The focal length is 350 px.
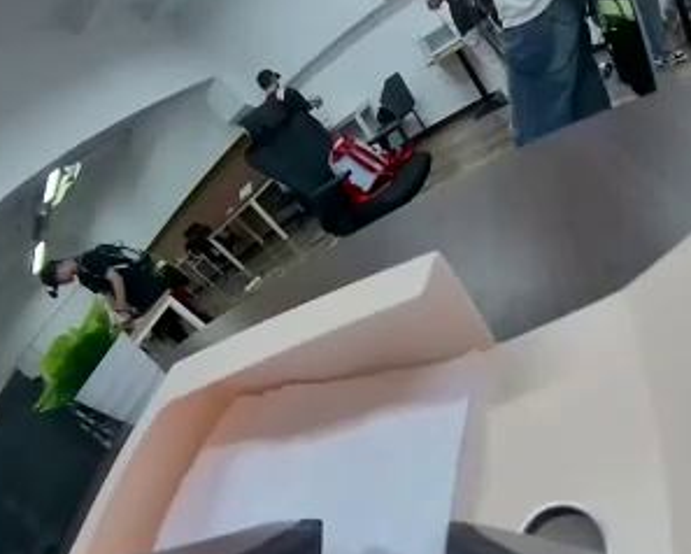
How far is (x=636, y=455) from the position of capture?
0.07 metres

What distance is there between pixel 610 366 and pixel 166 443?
0.24 metres

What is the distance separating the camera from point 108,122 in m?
2.88

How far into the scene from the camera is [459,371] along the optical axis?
135 millimetres

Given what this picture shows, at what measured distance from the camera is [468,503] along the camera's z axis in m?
0.09

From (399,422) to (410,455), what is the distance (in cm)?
1.7

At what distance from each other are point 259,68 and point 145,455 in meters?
4.73

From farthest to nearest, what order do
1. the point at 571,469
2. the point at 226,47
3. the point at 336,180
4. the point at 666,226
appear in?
the point at 226,47 > the point at 336,180 > the point at 666,226 > the point at 571,469

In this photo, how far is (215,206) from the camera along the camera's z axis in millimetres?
5510

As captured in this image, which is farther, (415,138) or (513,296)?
(415,138)

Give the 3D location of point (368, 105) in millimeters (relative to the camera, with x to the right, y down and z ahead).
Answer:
(234, -1956, 3961)

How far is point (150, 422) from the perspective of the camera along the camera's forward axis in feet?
0.65

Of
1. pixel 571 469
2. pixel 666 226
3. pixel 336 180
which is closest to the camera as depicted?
pixel 571 469

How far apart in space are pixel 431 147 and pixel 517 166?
357.0 cm

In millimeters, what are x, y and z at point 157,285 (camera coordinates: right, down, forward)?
(-1495, 23, 2689)

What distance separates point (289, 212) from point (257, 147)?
355.5 centimetres

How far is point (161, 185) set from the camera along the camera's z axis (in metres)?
5.45

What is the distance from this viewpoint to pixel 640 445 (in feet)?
0.24

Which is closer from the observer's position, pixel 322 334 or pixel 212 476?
pixel 322 334

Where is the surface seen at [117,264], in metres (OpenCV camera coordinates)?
(-1.750, -0.155, 2.542)

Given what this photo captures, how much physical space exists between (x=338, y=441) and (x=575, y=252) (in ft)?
0.49

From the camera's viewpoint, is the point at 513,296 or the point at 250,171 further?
the point at 250,171

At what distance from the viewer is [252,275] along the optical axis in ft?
15.41
